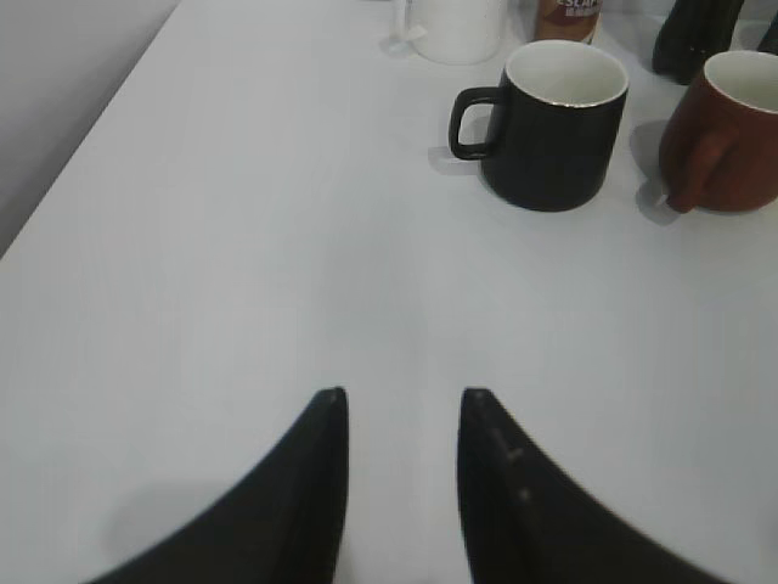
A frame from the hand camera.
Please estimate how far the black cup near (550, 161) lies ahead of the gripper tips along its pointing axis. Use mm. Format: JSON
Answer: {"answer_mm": 296}
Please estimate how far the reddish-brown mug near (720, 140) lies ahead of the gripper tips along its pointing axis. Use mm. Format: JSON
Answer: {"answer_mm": 287}
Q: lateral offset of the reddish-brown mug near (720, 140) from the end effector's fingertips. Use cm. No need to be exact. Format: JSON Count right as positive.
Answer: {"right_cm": 20}
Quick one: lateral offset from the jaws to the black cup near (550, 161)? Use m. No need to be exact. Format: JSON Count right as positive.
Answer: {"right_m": 0.10}
